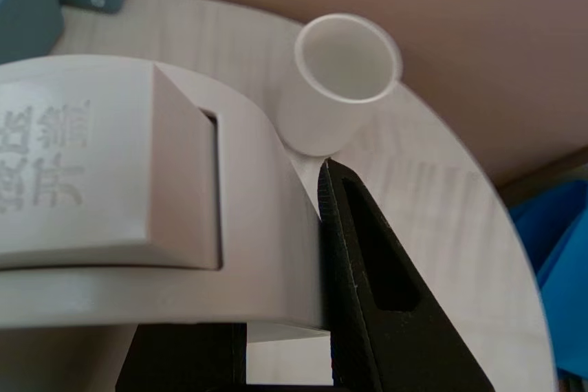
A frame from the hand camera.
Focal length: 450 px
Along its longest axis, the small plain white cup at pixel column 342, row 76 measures 4 in.
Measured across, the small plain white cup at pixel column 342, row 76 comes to 3 in.
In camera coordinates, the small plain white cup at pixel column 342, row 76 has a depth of 13 in.
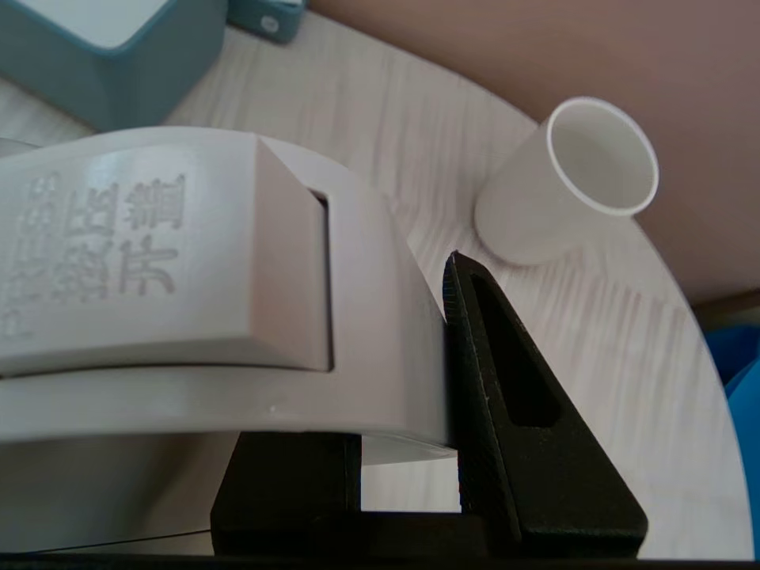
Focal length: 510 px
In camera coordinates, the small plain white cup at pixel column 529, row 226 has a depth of 13 in.
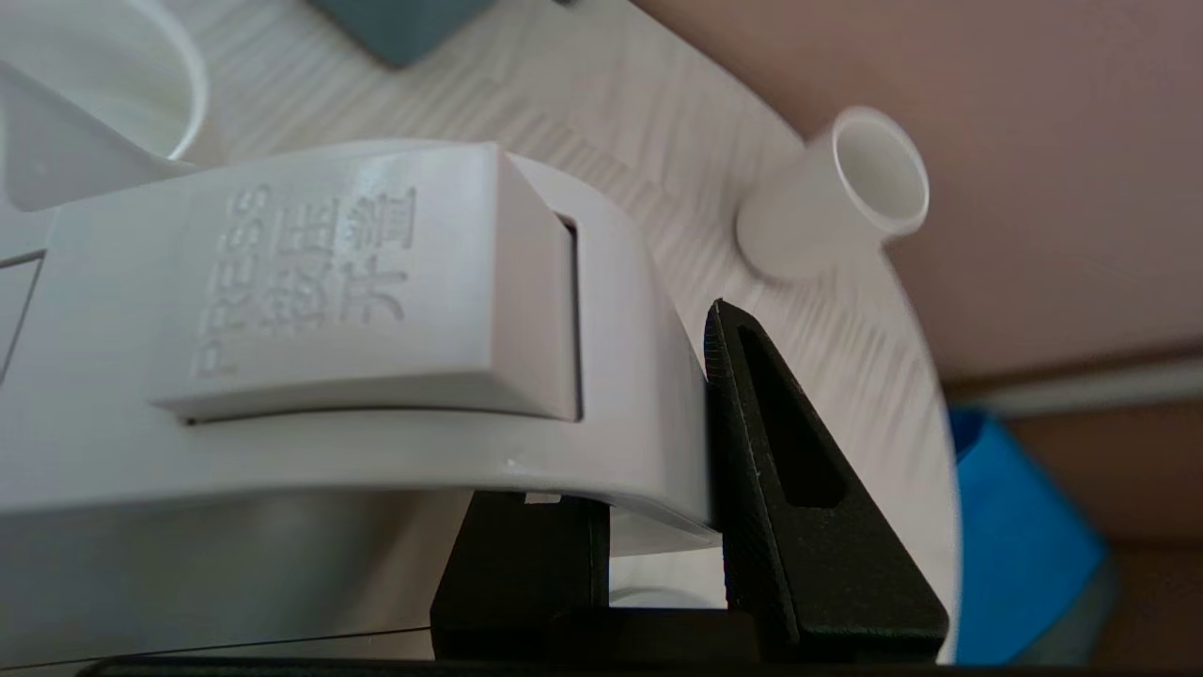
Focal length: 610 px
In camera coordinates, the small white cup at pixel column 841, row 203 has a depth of 14 in.
